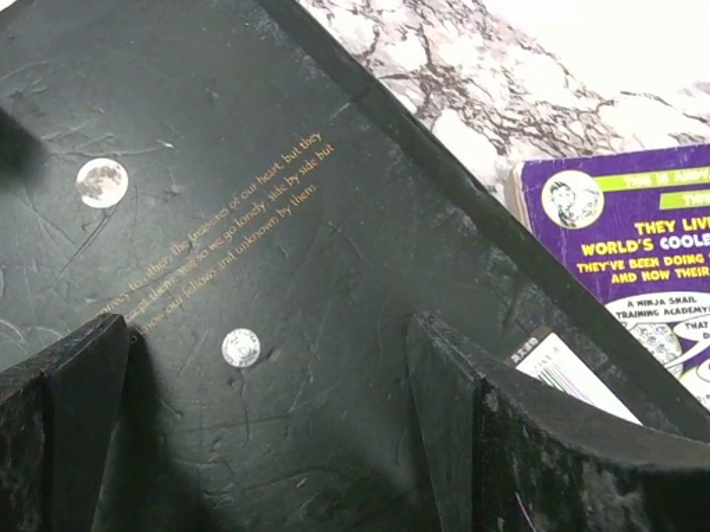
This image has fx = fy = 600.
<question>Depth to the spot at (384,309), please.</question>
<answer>approx. 15.3 centimeters</answer>
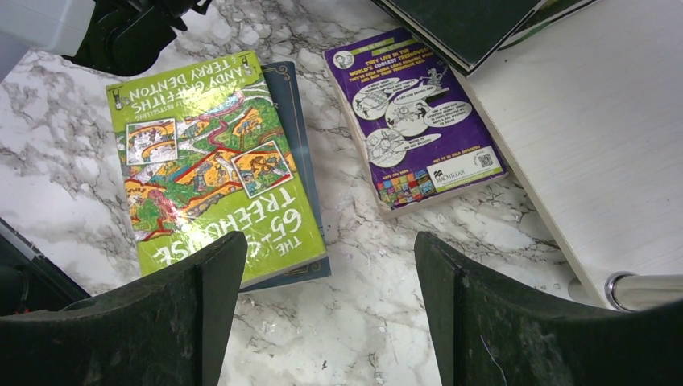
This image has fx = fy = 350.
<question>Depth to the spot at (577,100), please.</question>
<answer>approx. 29.8 centimeters</answer>
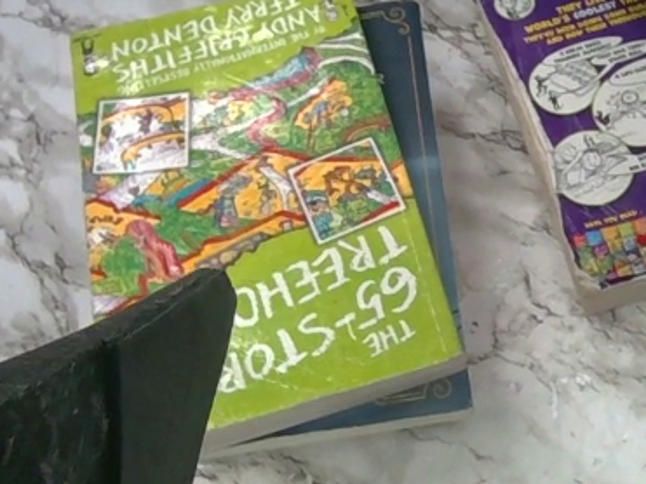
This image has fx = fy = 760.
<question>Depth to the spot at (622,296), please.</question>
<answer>approx. 34.4 centimeters</answer>
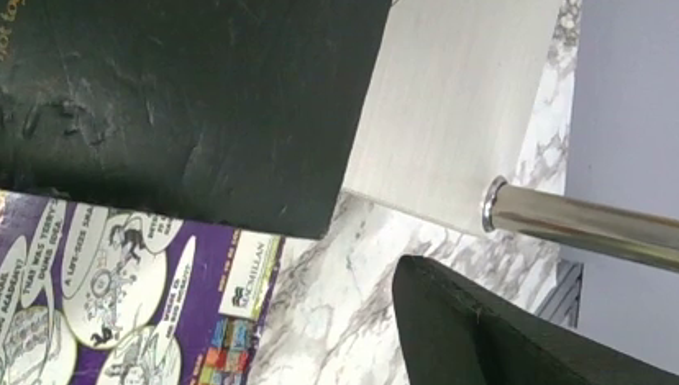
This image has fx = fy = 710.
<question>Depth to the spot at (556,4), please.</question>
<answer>approx. 42.5 centimeters</answer>
